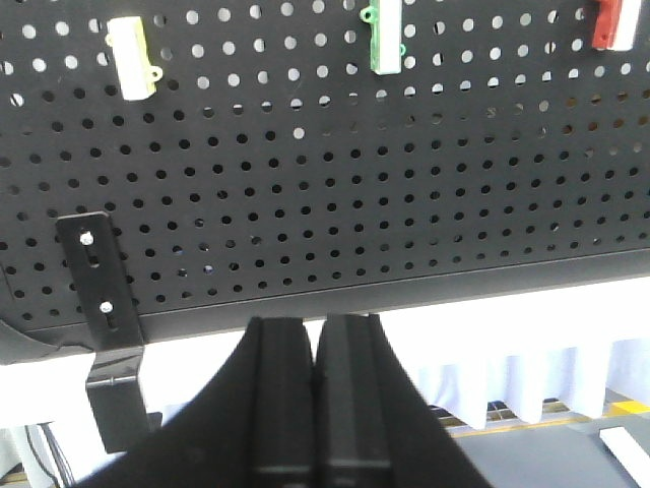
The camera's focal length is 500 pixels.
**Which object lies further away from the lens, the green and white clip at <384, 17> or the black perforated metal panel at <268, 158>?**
black perforated metal panel

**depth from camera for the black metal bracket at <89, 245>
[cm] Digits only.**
28.5

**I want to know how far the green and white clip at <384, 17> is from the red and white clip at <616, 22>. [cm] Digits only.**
12.3

